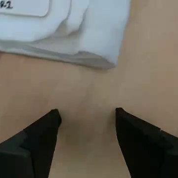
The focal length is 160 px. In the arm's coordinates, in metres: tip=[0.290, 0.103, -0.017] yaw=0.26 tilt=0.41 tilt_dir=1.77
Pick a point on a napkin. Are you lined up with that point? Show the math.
Napkin: at (36, 29)
Spot straight below the gripper: (86, 118)
Gap right in the picture ≈ -0.032 m
Gap up in the picture ≈ 0.055 m
Picture right, in the arm's axes = (cos(yaw), sin(yaw)) = (cos(0.26), sin(0.26)) = (0.966, 0.257)
Picture up, in the arm's axes = (-sin(yaw), cos(yaw)) = (-0.257, 0.966)
Move = gap right × picture right + gap up × picture up = -0.032 × (0.966, 0.257) + 0.055 × (-0.257, 0.966) = (-0.045, 0.045) m
New position = tip + move = (0.290, 0.103) + (-0.045, 0.045) = (0.245, 0.148) m
Length of the move = √((-0.045)² + 0.045²) = 0.064 m
Lined up (within 0.02 m)? 0.064 ≥ 0.02, so no
